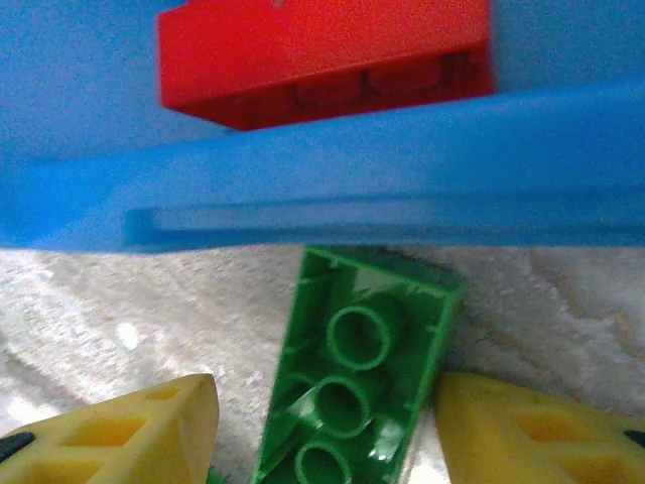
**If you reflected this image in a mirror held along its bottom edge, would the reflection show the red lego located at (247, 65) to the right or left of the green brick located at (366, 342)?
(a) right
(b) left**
(b)

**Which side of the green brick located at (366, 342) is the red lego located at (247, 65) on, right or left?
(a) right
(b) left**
(b)

